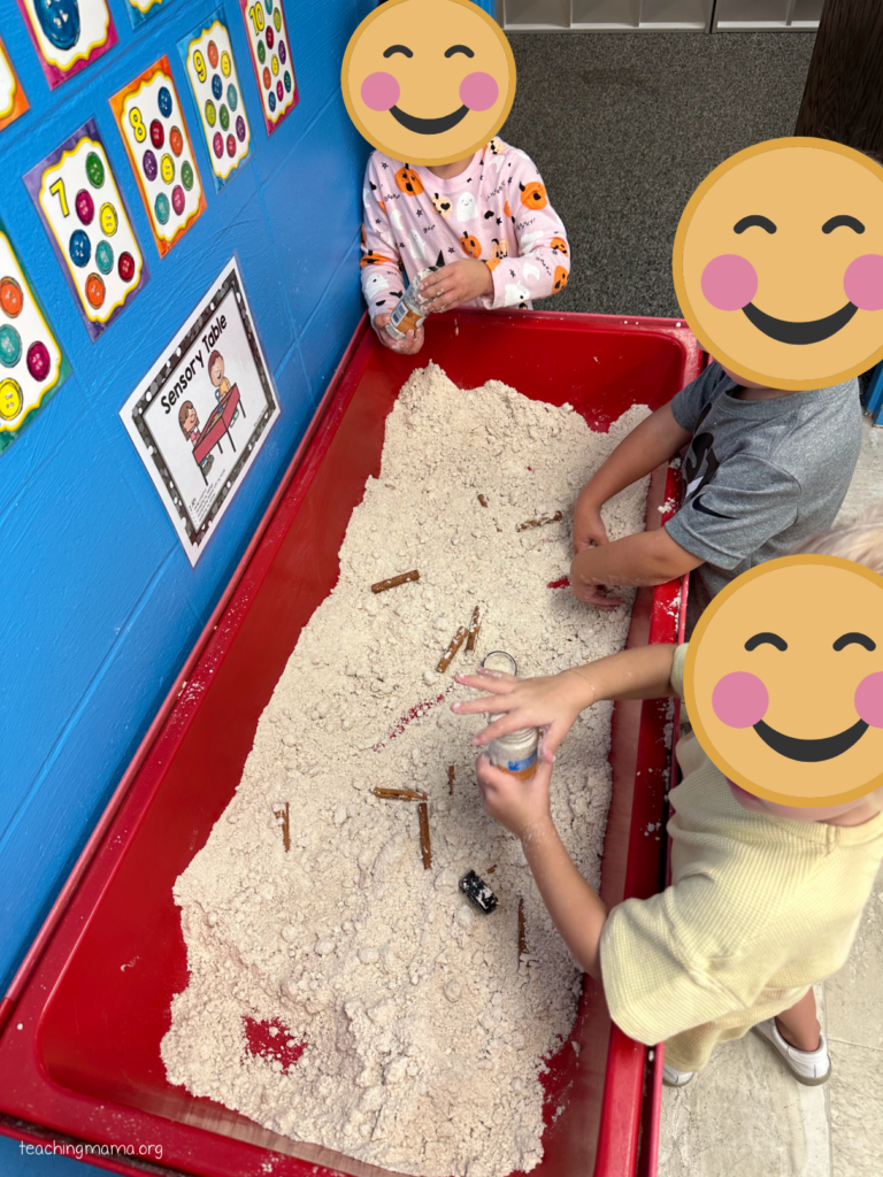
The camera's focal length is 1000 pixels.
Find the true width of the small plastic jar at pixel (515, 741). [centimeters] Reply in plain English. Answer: The width across the small plastic jar at pixel (515, 741) works out to 4.1 cm.
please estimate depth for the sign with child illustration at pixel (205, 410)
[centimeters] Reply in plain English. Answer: The sign with child illustration at pixel (205, 410) appears at a camera distance of 95.7 cm.
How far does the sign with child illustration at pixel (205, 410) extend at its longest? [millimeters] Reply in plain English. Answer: At its longest, the sign with child illustration at pixel (205, 410) measures roughly 294 mm.
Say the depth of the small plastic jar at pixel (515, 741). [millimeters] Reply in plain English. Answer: The estimated depth of the small plastic jar at pixel (515, 741) from the camera is 797 mm.
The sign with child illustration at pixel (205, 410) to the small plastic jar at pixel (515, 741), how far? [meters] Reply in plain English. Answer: The distance of the sign with child illustration at pixel (205, 410) from the small plastic jar at pixel (515, 741) is about 0.438 m.
